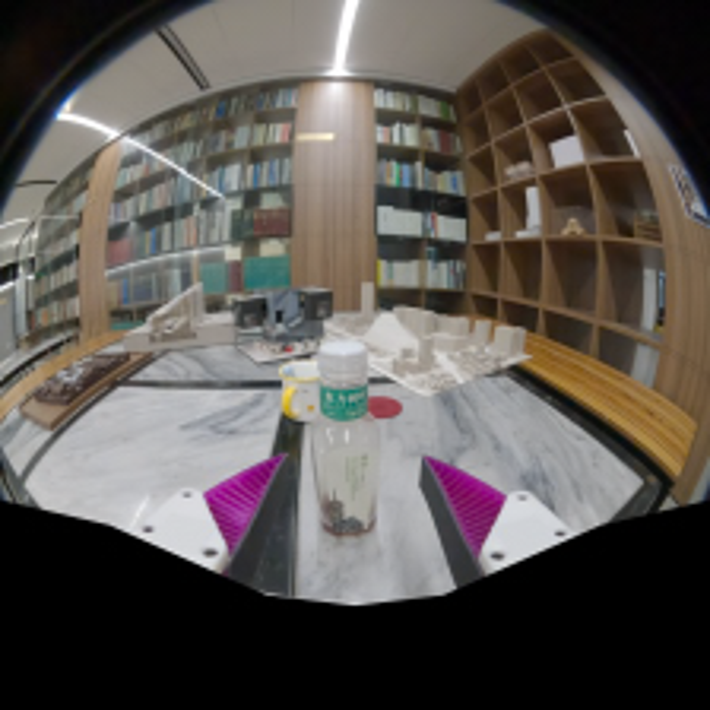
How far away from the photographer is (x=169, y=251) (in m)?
2.135

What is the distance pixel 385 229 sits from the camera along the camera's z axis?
2.348m

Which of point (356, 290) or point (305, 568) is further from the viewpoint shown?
point (356, 290)

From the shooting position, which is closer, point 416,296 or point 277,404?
point 277,404

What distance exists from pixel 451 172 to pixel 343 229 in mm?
1317

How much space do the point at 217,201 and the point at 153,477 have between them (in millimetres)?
2599

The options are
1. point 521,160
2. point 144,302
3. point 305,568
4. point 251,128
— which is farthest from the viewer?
point 144,302

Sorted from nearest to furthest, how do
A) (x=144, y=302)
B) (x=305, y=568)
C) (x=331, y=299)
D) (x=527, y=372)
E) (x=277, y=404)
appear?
(x=305, y=568), (x=277, y=404), (x=331, y=299), (x=527, y=372), (x=144, y=302)

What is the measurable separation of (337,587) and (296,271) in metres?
2.414

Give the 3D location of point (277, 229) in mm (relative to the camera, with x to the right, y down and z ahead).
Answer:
(-699, -1114, 2243)

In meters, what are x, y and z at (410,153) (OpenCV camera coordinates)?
(0.564, -2.052, 2.246)

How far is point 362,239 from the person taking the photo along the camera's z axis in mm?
2333

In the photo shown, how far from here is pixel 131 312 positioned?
2381mm

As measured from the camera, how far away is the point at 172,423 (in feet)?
1.498

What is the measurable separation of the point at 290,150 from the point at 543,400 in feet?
9.111

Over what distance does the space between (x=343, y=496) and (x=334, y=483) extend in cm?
1.8

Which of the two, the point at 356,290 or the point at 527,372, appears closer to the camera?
the point at 527,372

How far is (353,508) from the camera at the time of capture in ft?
0.784

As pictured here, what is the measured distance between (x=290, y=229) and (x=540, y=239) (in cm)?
205.6

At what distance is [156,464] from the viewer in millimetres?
332

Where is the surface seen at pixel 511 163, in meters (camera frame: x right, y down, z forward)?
(1.405, -1.714, 1.713)

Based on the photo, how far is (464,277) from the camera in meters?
2.632

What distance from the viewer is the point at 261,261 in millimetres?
2309
